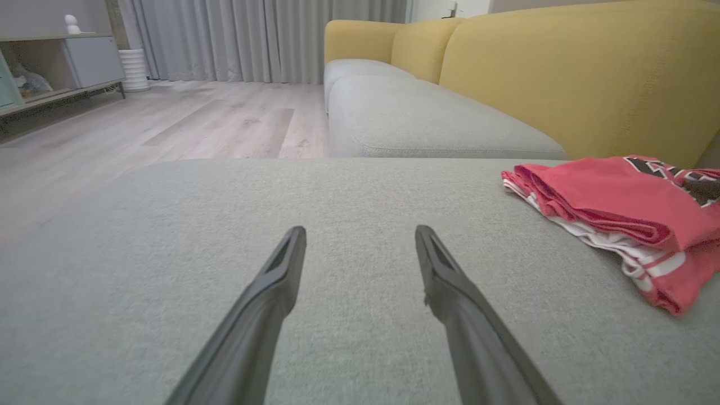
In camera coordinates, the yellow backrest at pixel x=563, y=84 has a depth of 72.0 centimetres.
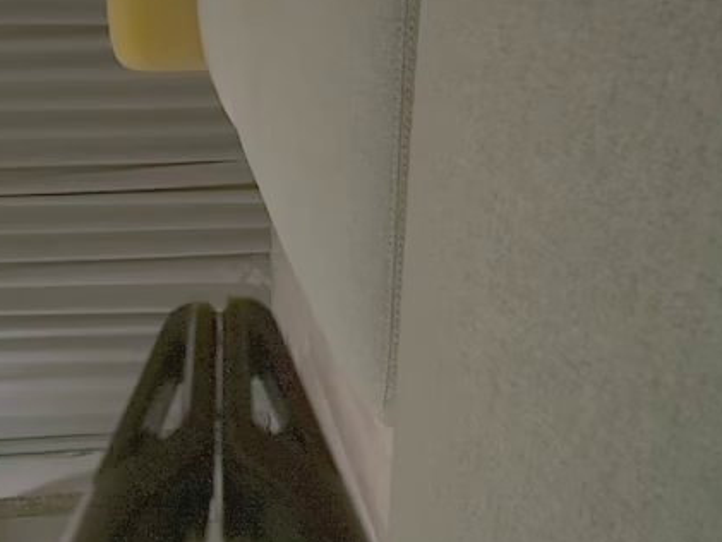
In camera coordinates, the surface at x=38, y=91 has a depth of 352.5 centimetres.
